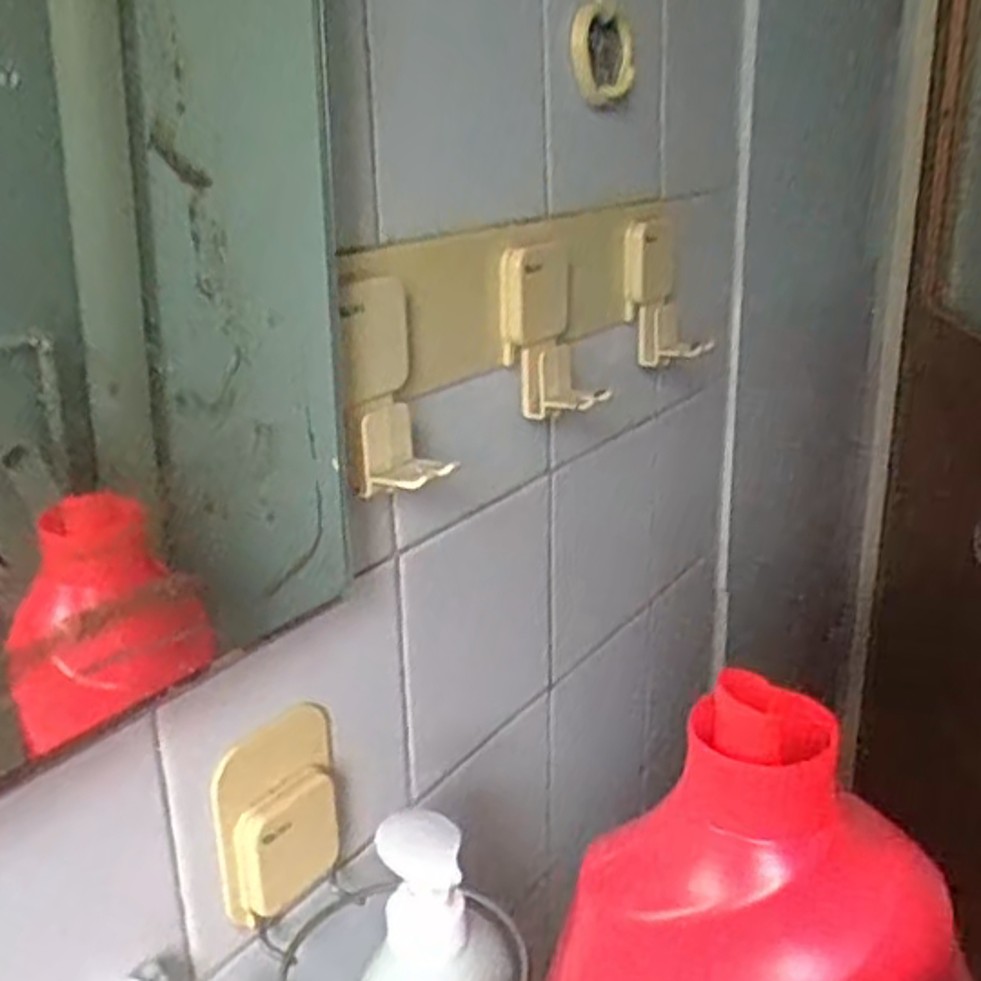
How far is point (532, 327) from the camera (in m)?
0.548
